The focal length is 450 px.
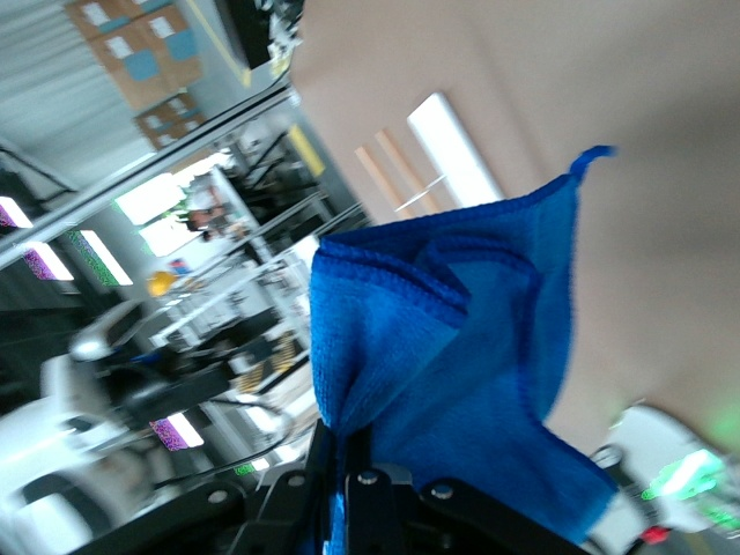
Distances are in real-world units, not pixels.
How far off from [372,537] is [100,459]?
0.356 metres

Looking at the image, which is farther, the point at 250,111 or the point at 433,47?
the point at 250,111

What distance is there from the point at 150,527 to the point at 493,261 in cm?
13.3

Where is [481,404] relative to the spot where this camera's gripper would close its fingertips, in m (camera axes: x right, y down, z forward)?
(0.051, -0.013, 0.003)

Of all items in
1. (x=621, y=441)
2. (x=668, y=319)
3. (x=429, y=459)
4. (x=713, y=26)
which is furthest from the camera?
(x=621, y=441)

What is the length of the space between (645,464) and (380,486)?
83.4 cm

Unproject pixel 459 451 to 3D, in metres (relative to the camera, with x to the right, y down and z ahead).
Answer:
(0.031, 0.062, 0.160)

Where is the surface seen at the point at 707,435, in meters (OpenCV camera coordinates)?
(0.484, 0.226, 0.641)

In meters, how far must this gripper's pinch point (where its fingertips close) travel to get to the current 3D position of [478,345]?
0.061

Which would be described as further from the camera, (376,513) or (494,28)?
(494,28)

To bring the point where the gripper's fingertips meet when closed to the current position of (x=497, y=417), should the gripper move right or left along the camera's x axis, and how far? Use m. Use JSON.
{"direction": "right", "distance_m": 0.057}

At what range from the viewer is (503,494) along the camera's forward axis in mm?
157

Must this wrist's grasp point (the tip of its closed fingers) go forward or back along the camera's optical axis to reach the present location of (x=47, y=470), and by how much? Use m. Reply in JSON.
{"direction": "forward", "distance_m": 0.178}

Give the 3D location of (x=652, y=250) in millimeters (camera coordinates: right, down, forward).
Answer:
(336, -35, 534)

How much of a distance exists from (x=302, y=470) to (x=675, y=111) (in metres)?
0.478

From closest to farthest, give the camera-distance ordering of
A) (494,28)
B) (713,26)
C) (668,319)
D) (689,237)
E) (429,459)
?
(429,459)
(713,26)
(689,237)
(494,28)
(668,319)

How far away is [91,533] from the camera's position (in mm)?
346

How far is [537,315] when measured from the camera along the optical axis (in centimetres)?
18.1

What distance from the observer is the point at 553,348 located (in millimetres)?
188

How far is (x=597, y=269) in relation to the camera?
0.632m

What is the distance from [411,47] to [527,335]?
63.3cm

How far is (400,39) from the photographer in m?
0.693

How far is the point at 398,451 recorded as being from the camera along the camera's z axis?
0.504 feet

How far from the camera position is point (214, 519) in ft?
0.337

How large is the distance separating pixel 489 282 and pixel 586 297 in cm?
59.0

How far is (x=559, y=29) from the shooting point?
471 millimetres
